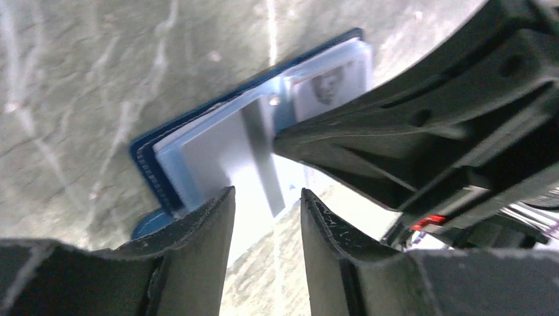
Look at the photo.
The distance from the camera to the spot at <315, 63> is 168 millimeters.
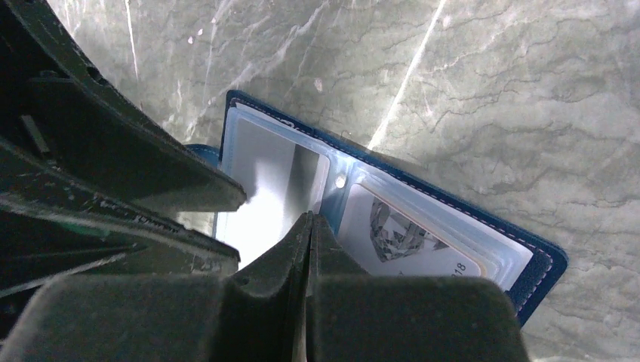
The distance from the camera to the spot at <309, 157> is 146 millimeters.
